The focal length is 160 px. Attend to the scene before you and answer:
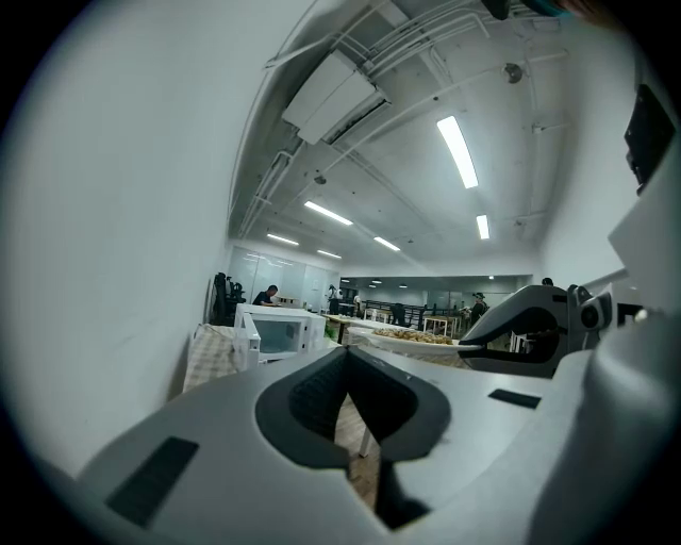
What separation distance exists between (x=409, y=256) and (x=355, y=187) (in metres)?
3.211

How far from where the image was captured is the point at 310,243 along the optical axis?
5531 millimetres

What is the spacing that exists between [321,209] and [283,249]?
267.0cm

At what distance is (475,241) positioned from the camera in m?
3.743

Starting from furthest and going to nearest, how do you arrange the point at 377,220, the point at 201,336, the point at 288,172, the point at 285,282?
the point at 285,282
the point at 377,220
the point at 288,172
the point at 201,336

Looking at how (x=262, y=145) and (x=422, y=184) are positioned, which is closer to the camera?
(x=262, y=145)

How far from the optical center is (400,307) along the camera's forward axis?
463.0cm

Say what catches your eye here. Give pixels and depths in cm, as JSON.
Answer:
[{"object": "plate", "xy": [410, 339], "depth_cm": 13.4}, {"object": "microwave", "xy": [276, 330], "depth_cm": 90.1}]

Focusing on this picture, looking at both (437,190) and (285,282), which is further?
(285,282)

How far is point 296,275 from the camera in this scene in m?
5.259

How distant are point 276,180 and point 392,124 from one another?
1.921m

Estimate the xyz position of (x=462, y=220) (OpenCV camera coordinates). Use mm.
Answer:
(2839, -1176, 3203)

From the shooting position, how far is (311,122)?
1.310 meters

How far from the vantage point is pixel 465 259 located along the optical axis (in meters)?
4.525

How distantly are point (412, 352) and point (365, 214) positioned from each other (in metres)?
4.395

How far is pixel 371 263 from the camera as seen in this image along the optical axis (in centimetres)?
539.2

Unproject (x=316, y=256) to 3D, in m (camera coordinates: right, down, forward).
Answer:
(-0.893, -0.503, 5.512)

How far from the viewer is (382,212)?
392.0 cm
